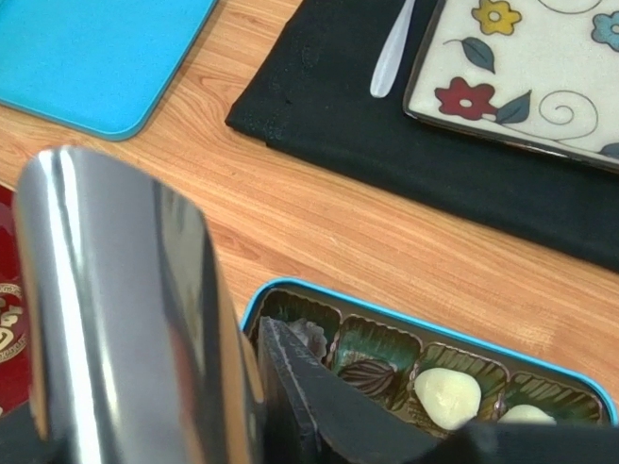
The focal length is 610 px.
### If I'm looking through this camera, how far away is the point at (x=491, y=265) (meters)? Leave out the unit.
0.398

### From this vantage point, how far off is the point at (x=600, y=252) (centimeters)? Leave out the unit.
39.0

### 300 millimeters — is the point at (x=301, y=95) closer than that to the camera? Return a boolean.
False

